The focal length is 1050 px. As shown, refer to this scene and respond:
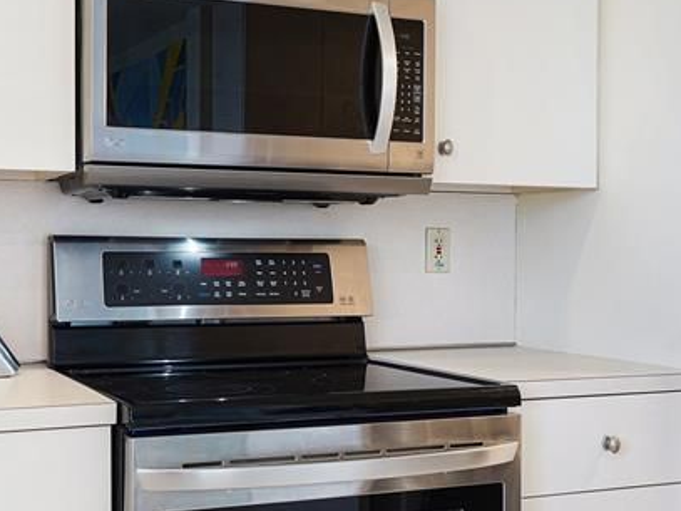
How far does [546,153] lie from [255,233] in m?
0.68

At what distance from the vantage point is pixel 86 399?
171cm

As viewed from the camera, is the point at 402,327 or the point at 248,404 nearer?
the point at 248,404

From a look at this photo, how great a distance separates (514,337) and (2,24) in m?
1.51

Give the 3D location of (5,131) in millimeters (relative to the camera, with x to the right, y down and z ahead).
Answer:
(-612, -227, 1863)

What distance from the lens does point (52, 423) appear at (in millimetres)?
1643

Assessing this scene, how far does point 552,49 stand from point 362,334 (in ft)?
2.56

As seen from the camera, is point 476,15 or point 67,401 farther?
point 476,15

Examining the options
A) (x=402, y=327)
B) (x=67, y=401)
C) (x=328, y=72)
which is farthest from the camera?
(x=402, y=327)

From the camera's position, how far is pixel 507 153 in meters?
2.38

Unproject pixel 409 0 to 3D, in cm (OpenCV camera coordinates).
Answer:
(14, -52, 217)

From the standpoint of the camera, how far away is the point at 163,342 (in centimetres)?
219

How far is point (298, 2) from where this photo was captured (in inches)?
80.6

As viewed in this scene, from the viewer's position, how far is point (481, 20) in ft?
7.69

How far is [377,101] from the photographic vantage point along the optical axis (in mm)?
2125

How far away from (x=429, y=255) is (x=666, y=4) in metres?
0.78

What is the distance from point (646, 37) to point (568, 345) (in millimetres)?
734

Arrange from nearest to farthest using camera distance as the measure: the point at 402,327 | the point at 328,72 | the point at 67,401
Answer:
the point at 67,401, the point at 328,72, the point at 402,327

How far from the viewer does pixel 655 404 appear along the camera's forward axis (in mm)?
2184

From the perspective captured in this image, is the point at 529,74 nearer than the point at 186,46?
No

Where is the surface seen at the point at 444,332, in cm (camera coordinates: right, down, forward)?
(25, 19, 263)

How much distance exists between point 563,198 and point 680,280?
422 mm

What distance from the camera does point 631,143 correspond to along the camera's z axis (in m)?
2.41
